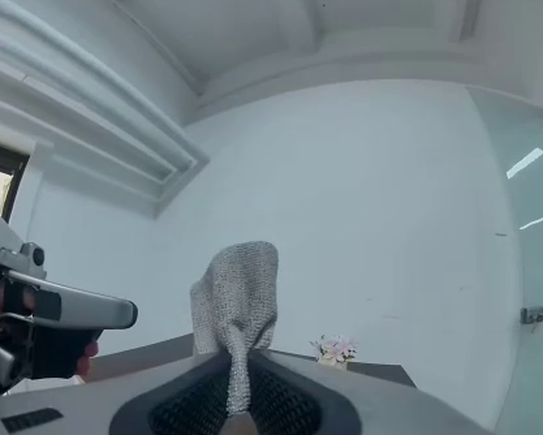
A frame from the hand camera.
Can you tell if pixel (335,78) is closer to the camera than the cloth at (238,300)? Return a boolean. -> False
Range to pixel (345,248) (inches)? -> Approx. 41.8 inches.
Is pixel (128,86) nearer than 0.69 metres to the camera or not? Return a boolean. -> False
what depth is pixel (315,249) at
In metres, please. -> Approx. 1.105 metres.
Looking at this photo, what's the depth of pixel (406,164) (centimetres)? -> Approx. 111.8 centimetres.
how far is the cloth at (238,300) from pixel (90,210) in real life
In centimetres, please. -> Approx. 150.5 centimetres.
